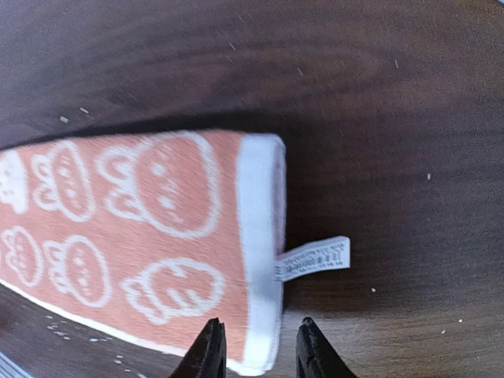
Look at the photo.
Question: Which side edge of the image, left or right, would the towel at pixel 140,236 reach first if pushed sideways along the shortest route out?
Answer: left

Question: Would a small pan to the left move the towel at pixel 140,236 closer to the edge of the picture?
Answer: no

